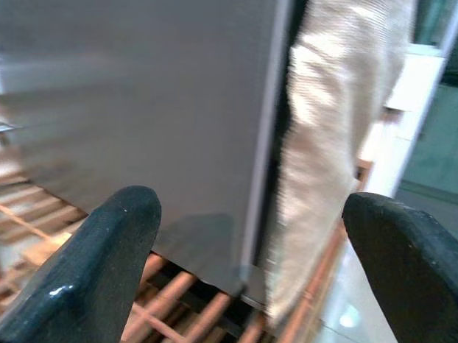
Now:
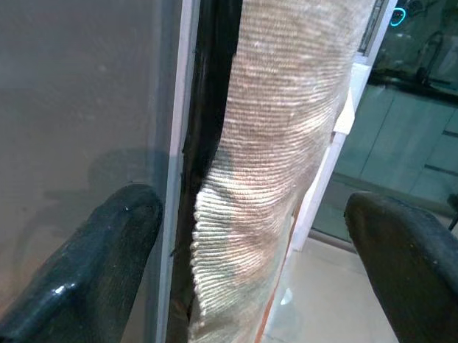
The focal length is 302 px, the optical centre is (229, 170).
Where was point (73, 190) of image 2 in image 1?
[205, 69]
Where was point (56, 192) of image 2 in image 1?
[194, 74]
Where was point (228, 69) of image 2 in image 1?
out of view
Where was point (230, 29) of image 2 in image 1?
out of view
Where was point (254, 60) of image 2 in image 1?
out of view
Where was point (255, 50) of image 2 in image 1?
out of view
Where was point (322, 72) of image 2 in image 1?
out of view
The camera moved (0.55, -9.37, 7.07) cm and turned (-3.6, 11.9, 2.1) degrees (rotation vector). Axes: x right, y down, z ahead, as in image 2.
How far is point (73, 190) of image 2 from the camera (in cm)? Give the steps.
Match in image 1: (205, 69)
Lens distortion: small
Corrected for the turn = (205, 69) rotated by (3.6, -11.9, -2.1) degrees = (134, 45)
Disparity in y = 45 - 190 = -145 px
Pixels from centre = 45 - 170 = -125 px
Depth = (focal length * move down - pixels from centre * move ahead) / disparity = (302 * (-9.37) - (-125) * 7.07) / (-145) = (-2829.74 - (-883.75)) / (-145) = -1945.99 / (-145) = 13.4 cm
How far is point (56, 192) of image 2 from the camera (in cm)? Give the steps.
Match in image 1: (194, 74)
Lens distortion: small
Corrected for the turn = (194, 74) rotated by (3.6, -11.9, -2.1) degrees = (122, 50)
Disparity in y = 50 - 192 = -142 px
Pixels from centre = 50 - 170 = -120 px
Depth = (focal length * move down - pixels from centre * move ahead) / disparity = (302 * (-9.37) - (-120) * 7.07) / (-142) = (-2829.74 - (-848.4)) / (-142) = -1981.34 / (-142) = 14.0 cm
